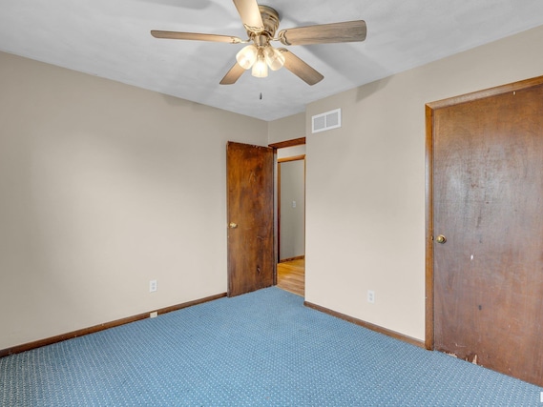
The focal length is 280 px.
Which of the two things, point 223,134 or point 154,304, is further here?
point 223,134

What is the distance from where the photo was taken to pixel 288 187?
234 inches

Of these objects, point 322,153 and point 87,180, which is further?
point 322,153

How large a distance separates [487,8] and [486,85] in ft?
1.89

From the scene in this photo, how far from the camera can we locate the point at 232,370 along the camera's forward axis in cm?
212

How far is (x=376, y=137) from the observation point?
271cm

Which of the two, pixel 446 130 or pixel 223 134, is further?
pixel 223 134

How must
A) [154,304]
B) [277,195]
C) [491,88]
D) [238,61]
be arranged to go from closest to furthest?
[238,61], [491,88], [154,304], [277,195]

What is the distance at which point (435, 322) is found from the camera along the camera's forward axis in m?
2.34

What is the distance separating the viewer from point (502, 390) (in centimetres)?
184

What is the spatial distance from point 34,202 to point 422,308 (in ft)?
11.2

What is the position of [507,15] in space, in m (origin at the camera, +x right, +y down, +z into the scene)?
(1.48, -1.18, 1.74)

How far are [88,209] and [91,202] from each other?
67 mm

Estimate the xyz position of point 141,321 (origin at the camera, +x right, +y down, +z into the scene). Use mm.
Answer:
(-1349, 1234, 3007)

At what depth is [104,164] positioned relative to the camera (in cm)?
281

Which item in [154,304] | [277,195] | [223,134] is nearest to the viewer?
[154,304]

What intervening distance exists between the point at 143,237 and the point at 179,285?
71 cm

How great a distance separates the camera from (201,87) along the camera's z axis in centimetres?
294

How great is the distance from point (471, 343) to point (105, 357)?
290 cm

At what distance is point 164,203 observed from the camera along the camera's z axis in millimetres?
3205

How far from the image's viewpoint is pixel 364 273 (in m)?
2.81

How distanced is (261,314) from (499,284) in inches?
87.0

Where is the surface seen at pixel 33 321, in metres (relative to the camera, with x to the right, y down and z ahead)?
(-2.00, 1.00, 2.46)
